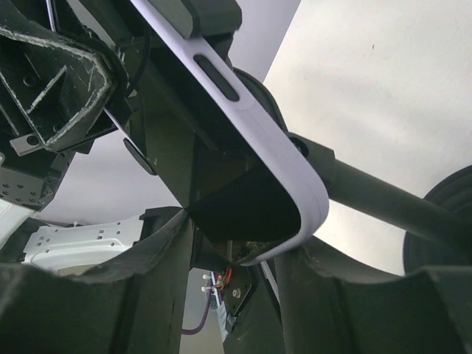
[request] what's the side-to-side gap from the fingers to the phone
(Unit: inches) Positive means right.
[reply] 0.4
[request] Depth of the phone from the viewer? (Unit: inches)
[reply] 3.4
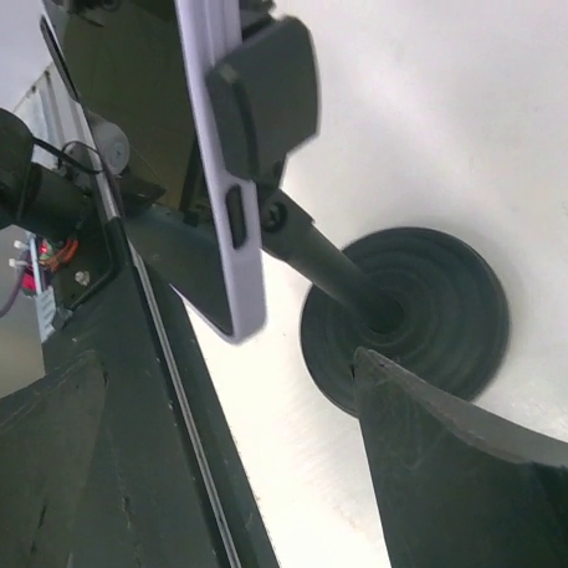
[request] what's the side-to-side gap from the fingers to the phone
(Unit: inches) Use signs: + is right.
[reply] -0.9
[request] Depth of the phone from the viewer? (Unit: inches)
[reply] 4.6
